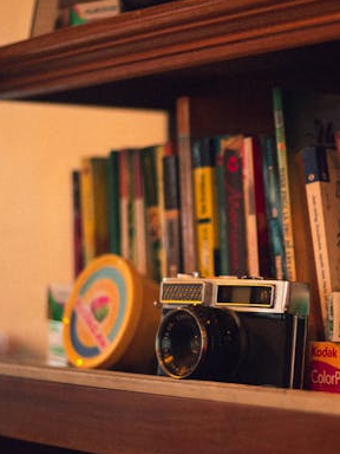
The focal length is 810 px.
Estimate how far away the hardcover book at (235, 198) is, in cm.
100.4
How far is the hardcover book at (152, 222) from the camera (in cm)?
114.0
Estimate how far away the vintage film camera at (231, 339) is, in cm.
86.3
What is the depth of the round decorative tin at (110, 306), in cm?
103.7
